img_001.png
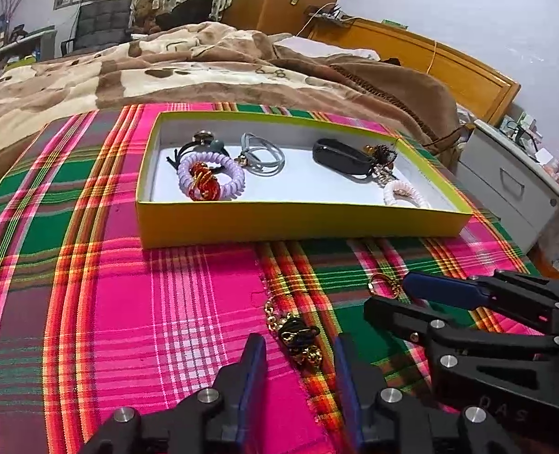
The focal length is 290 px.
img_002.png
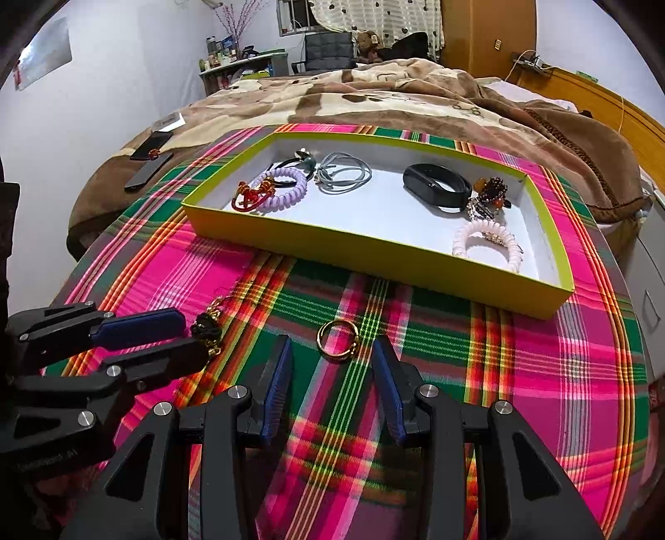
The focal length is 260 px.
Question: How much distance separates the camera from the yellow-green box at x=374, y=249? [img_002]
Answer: I'd say 13.6 cm.

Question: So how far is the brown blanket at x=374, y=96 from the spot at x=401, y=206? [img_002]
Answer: Approximately 70.3 cm.

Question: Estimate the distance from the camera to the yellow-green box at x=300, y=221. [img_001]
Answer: I'd estimate 17.7 cm.

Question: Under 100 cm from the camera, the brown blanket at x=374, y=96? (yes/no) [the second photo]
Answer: Yes

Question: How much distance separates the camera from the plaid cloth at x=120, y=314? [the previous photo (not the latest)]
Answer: I'd say 12.3 cm.

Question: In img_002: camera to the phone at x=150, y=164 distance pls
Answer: The phone at x=150, y=164 sits about 49.4 cm away.

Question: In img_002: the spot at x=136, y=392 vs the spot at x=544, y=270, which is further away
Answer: The spot at x=544, y=270, it's more distant.

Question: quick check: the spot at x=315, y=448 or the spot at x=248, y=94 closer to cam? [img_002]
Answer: It's the spot at x=315, y=448.

